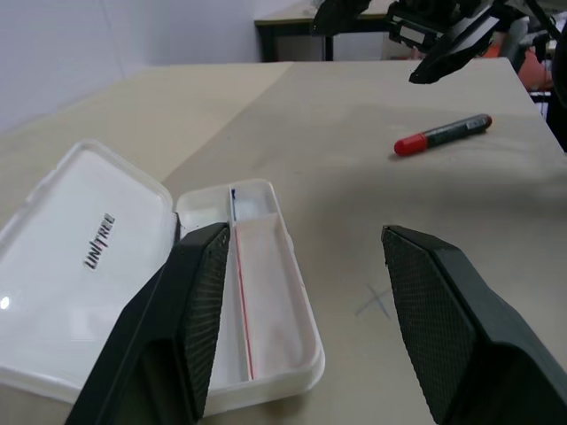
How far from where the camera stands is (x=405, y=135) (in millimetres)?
396

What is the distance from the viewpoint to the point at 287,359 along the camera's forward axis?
17.8 cm

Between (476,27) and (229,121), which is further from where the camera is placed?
(229,121)

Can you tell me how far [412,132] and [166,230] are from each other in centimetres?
29.7

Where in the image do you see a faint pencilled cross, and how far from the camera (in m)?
(375, 298), 0.204 m

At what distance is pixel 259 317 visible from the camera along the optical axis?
0.658 ft

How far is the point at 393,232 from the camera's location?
3.80 inches

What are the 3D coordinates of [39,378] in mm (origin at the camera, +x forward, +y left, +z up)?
(126, 89, -60)

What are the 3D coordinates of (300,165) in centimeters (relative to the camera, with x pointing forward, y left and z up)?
(36.4, -1.8, 5.1)

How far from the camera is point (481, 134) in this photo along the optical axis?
0.375 meters

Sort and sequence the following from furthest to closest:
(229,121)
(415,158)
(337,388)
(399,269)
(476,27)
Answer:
1. (229,121)
2. (415,158)
3. (476,27)
4. (337,388)
5. (399,269)

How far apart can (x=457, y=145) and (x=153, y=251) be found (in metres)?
0.313

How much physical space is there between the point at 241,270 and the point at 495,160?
0.261 m

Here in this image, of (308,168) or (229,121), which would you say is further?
(229,121)

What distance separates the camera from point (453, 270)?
0.070m

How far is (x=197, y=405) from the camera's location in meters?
0.067

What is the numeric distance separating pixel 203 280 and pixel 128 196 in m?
0.192

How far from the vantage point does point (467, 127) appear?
0.367 meters
